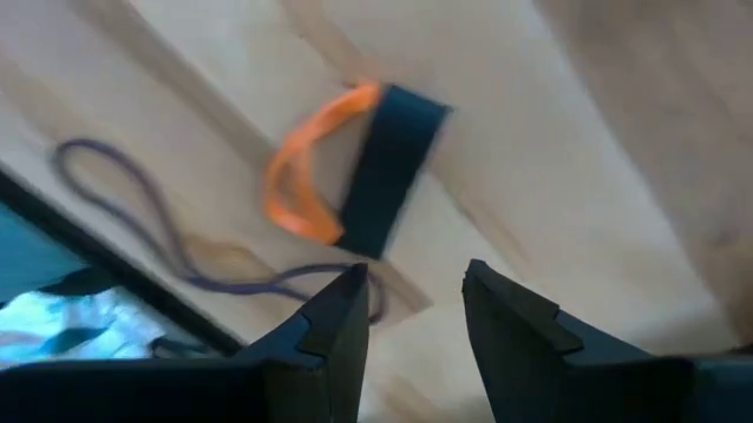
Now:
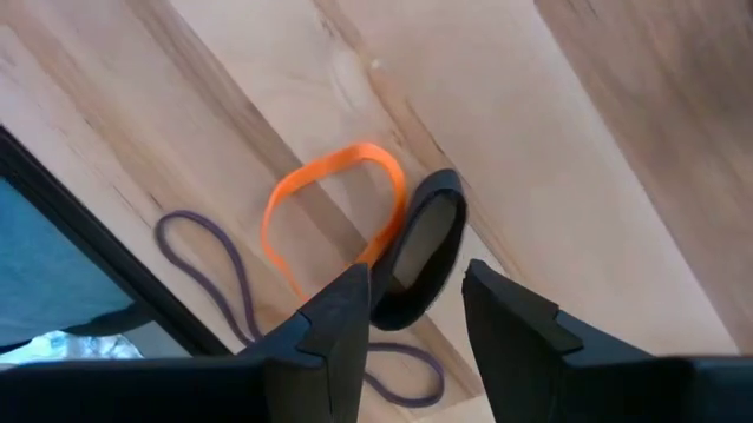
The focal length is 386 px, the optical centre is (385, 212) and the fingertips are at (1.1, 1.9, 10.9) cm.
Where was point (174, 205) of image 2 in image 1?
[67, 132]
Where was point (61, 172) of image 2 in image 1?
out of view
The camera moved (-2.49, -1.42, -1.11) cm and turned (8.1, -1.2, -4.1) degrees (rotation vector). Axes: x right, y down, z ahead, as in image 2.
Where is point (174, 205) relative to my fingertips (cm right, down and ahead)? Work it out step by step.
In image 1: (67, 132)
Lens distortion: small
With the camera's turn undone = (67, 132) rotated by (-8.1, 1.2, 4.1) degrees = (92, 167)
Parallax in x = 92 − 174 = -82 px
Pixels from centre = 92 − 385 = -293 px
Depth = (focal length × move right − pixels from centre × move ahead) ÷ parallax = (386 × (-2.49) − (-293) × (-1.11)) ÷ (-82) = (-961.14 − 325.23) ÷ (-82) = -1286.37 ÷ (-82) = 15.7 cm
Right of the camera = (x − centre x) × depth ÷ focal length = (174 − 385) × 15.7 ÷ 386 = -8.6 cm
Down from the camera = (y − centre y) × depth ÷ focal length = (205 − 212) × 15.7 ÷ 386 = -0.3 cm
Offset = (right, down, depth) − fingertips = (-8.6, -0.3, 15.7) − (1.1, 1.9, 10.9) = (-9.7, -2.2, 4.8) cm
Is that point where the fingertips would close? no
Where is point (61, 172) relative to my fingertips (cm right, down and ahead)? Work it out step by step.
In image 1: out of view, so can't triangulate
Depth ≈ 15.7 cm
Right of the camera = (x − centre x) × depth ÷ focal length = (61 − 385) × 15.7 ÷ 386 = -13.2 cm
Down from the camera = (y − centre y) × depth ÷ focal length = (172 − 212) × 15.7 ÷ 386 = -1.6 cm
Offset = (right, down, depth) − fingertips = (-13.2, -1.6, 15.7) − (1.1, 1.9, 10.9) = (-14.3, -3.5, 4.8) cm
Is that point where the fingertips would close? no
